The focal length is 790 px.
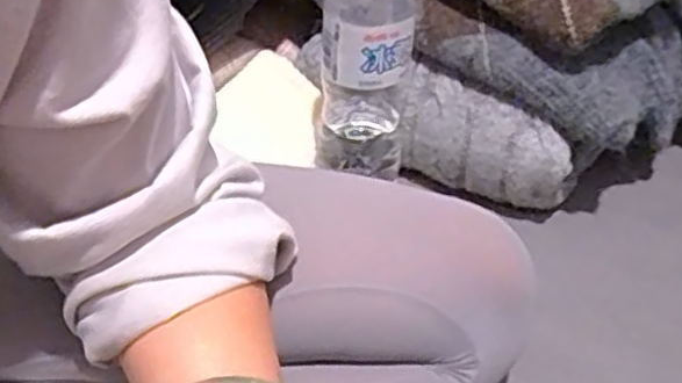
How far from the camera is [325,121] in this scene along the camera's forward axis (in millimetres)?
619

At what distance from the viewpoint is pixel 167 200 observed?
0.327m

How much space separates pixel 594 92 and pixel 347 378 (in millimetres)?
303

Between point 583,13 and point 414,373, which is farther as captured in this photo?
point 583,13

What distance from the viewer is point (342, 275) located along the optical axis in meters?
0.406

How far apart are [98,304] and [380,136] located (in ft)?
1.175

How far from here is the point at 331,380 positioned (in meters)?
0.406

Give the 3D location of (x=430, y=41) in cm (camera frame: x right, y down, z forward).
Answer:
(6.6, -11.3, 63.5)

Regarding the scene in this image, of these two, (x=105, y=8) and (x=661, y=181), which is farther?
(x=661, y=181)

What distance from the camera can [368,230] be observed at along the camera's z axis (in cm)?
43.0

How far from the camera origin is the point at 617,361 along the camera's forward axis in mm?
540

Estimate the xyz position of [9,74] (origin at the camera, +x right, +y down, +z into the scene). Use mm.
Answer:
(-113, -40, 264)

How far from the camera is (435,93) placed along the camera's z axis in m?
0.638

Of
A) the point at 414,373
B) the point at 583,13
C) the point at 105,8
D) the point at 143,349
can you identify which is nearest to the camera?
the point at 105,8

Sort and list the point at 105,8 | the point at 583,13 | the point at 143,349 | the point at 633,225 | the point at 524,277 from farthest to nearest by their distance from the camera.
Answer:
the point at 633,225 > the point at 583,13 > the point at 524,277 > the point at 143,349 > the point at 105,8

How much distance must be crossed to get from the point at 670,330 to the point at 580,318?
2.44 inches

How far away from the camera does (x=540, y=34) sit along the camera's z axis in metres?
0.588

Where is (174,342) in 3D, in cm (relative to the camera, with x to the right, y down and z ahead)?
(-6.8, 6.2, 31.5)

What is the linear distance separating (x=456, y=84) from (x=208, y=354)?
37.8cm

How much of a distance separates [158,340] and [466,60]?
0.384 m

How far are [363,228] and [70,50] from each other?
8.04 inches

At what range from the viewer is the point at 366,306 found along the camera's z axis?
404 millimetres

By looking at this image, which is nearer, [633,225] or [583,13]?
[583,13]
